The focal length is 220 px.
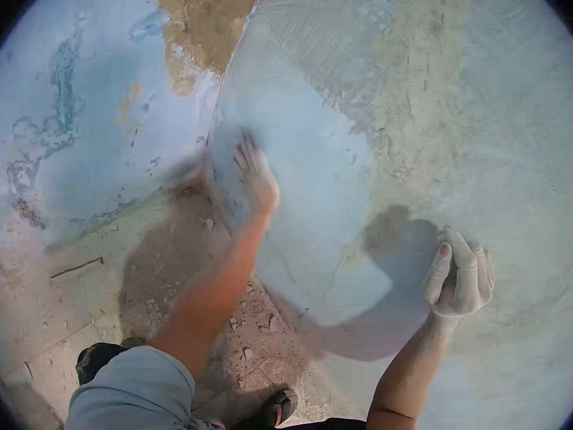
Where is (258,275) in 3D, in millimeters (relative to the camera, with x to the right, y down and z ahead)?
(-91, 199, 697)

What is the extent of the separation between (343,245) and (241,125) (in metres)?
0.313

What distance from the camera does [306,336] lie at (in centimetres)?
62.0

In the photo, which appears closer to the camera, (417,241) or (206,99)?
(417,241)

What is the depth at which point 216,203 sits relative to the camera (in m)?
0.710

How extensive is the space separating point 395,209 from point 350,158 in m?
0.095

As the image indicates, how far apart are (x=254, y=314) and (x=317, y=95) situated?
651 millimetres

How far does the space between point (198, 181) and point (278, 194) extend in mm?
425

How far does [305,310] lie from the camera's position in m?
0.561

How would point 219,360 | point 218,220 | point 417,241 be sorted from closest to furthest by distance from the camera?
point 417,241 < point 219,360 < point 218,220

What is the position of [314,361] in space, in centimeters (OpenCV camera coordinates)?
(9.9, 51.9, 65.2)

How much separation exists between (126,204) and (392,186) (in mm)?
736

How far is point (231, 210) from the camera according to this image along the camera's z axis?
647 mm

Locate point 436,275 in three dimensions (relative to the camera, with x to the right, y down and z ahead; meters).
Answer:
(0.157, 0.062, 0.185)

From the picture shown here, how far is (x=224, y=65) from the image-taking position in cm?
37.8

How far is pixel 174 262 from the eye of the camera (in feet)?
2.086

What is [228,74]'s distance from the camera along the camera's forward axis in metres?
0.394

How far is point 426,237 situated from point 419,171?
0.088 meters

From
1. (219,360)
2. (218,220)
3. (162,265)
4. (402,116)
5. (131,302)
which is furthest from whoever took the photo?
(218,220)

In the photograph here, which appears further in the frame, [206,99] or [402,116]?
[206,99]

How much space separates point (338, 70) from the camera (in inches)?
9.60

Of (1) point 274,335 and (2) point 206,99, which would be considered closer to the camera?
(2) point 206,99

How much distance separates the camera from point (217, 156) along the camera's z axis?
0.584m
